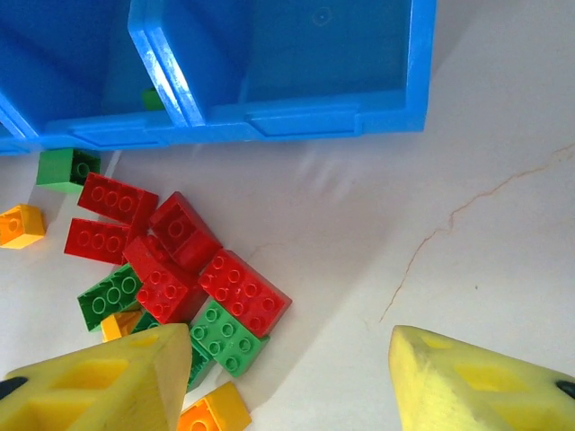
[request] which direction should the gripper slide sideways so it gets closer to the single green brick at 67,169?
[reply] left
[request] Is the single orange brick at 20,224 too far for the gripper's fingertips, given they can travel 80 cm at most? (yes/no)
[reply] no
